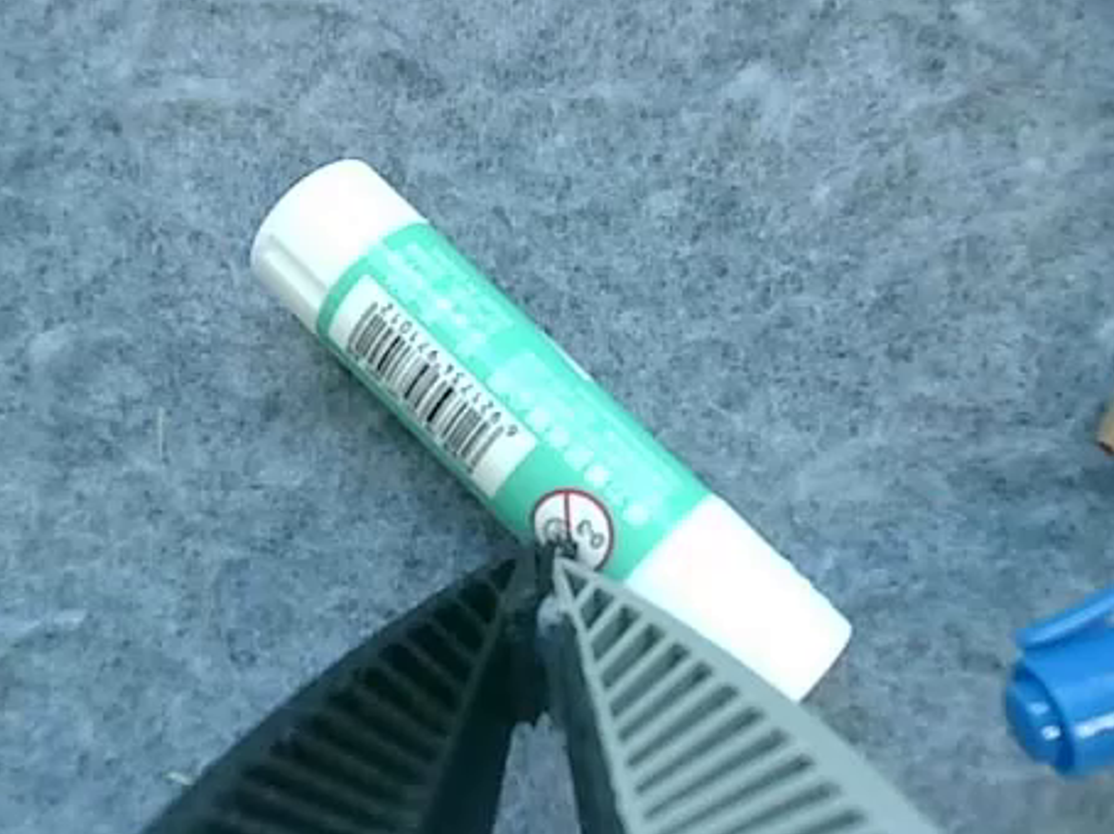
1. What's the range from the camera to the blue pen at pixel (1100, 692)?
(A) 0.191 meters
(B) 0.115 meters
(B) 0.115 meters
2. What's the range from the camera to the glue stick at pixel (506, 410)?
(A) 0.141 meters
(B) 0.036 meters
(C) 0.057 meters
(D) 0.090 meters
(A) 0.141 meters
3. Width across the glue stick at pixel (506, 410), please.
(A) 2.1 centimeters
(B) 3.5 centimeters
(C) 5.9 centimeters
(A) 2.1 centimeters
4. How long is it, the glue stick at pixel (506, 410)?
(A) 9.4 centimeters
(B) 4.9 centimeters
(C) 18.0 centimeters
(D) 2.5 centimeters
(A) 9.4 centimeters
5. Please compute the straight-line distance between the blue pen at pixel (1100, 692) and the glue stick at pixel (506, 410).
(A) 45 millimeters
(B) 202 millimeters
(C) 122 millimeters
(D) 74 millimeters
(D) 74 millimeters
